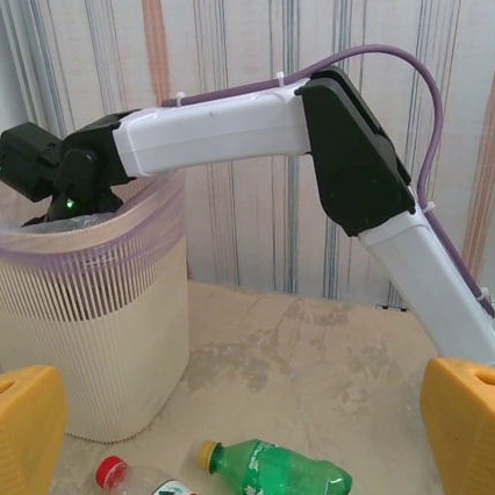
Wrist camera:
**pointing at the green bottle: required horizontal and vertical move
A. 21 mm right, 352 mm up
B. 21 mm left, 352 mm down
C. 21 mm left, 352 mm up
D. 21 mm right, 352 mm down**
D.

**The green bottle: still ahead of the fingertips after they advance 400 mm in the direction they face?
A. No
B. Yes**
A.

